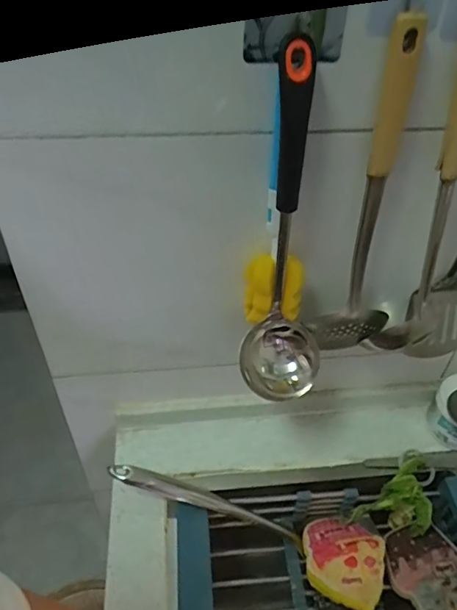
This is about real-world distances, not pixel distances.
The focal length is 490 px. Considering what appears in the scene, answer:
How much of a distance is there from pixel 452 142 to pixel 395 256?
0.505 ft

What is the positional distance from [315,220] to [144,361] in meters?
0.279

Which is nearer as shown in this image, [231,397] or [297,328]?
[297,328]

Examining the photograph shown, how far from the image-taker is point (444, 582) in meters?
0.580

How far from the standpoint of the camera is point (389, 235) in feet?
1.611

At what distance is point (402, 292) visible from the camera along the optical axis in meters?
0.565

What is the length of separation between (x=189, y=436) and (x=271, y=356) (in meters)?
0.215

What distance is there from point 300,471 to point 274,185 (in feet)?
1.259

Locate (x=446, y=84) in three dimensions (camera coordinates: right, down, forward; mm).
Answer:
(177, -179, 395)

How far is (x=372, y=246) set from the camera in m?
0.475

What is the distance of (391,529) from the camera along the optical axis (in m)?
0.634

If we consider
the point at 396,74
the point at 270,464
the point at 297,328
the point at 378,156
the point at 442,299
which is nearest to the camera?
the point at 396,74

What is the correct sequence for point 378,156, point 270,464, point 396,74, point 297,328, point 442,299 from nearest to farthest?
point 396,74, point 378,156, point 297,328, point 442,299, point 270,464

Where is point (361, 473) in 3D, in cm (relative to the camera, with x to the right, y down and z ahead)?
(17.1, 21.6, 62.5)

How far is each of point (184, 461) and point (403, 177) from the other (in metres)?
0.433

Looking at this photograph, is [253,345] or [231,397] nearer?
[253,345]

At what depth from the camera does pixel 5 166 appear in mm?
422

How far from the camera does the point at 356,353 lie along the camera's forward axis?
2.086ft

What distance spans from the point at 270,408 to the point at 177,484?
16.8cm

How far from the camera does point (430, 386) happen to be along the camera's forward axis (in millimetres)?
688

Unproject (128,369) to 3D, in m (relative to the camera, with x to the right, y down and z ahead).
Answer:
(-0.124, 0.080, 0.603)

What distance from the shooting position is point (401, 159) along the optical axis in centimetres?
42.7

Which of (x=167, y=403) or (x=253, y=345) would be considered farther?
(x=167, y=403)
